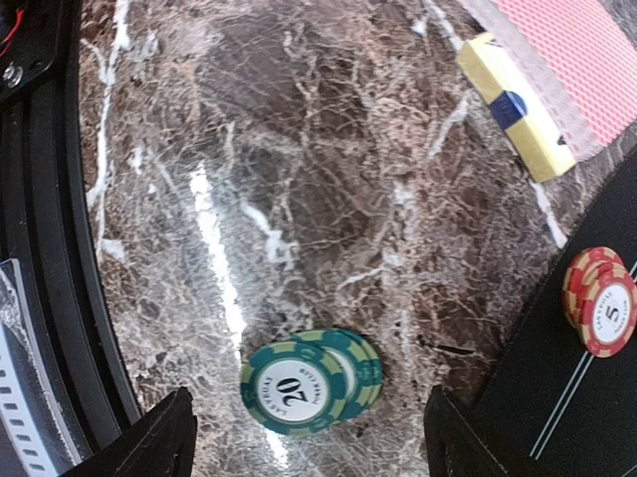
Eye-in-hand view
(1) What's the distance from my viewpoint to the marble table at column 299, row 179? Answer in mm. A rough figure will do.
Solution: From the lens, the marble table at column 299, row 179 is about 132 mm away.
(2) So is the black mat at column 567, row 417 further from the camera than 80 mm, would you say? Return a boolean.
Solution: True
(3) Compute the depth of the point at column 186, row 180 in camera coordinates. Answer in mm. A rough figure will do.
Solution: The camera depth at the point at column 186, row 180 is 135 mm.
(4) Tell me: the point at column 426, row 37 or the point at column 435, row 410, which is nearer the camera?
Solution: Depth-wise, of the point at column 426, row 37 and the point at column 435, row 410, the nearer is the point at column 435, row 410.
